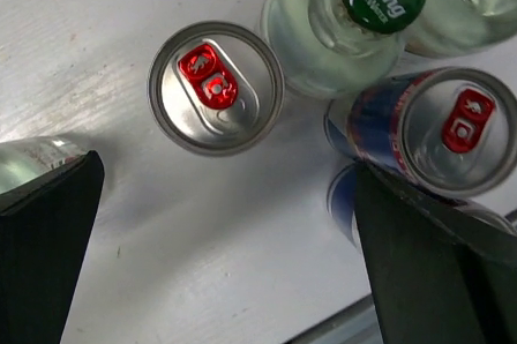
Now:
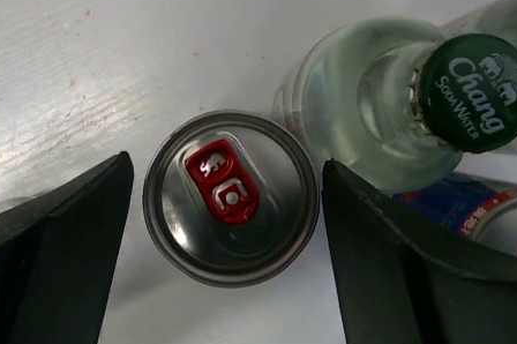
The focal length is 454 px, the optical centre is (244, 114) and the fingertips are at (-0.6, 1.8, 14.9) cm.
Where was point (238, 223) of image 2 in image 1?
[223, 107]
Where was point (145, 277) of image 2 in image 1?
[149, 203]
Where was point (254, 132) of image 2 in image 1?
[230, 37]
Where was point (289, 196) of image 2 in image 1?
[261, 85]
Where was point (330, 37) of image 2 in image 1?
out of view
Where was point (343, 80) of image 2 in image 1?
[296, 1]
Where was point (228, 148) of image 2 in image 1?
[210, 50]
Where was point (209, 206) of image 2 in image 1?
[199, 95]
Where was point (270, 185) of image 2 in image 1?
[246, 77]
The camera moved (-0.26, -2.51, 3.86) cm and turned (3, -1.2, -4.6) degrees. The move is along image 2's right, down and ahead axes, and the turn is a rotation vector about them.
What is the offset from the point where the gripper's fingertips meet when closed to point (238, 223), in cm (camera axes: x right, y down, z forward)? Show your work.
Same point in image 1: (223, 107)
Lens distortion: small
Without the rotation = (223, 107) rotated by (-3, 1.2, 4.6) degrees = (232, 129)
Disparity in y = 129 - 223 = -94 px
Pixels from centre = 129 - 114 = 15 px
Depth = (focal length · move down - pixels from centre · move ahead) / disparity = (454 · (-2.51) - 15 · 3.86) / (-94) = (-1139.54 - 57.9) / (-94) = -1197.44 / (-94) = 12.7 cm
Right of the camera = (x - centre x) · depth / focal length = (238 - 244) · 12.7 / 454 = -0.2 cm
Down from the camera = (y - centre y) · depth / focal length = (223 - 114) · 12.7 / 454 = 3.0 cm
From the fingertips = (right, down, depth) - fingertips = (-0.2, 3.0, 12.7) - (-0.6, 1.8, 14.9) = (0.4, 1.2, -2.2) cm
If I closed now, would that point be between the fingertips? yes
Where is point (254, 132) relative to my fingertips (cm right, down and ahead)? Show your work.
Same point in image 1: (230, 37)
Lens distortion: small
Without the rotation = (230, 37) rotated by (-3, 1.2, 4.6) degrees = (245, 61)
Disparity in y = 61 - 132 = -71 px
Pixels from centre = 61 - 114 = -53 px
Depth = (focal length · move down - pixels from centre · move ahead) / disparity = (454 · (-2.51) - (-53) · 3.86) / (-71) = (-1139.54 - (-204.58)) / (-71) = -934.96 / (-71) = 13.2 cm
Right of the camera = (x - centre x) · depth / focal length = (254 - 244) · 13.2 / 454 = 0.3 cm
Down from the camera = (y - centre y) · depth / focal length = (132 - 114) · 13.2 / 454 = 0.5 cm
From the fingertips = (right, down, depth) - fingertips = (0.3, 0.5, 13.2) - (-0.6, 1.8, 14.9) = (0.9, -1.3, -1.7) cm
If I closed now, would that point be between the fingertips? no
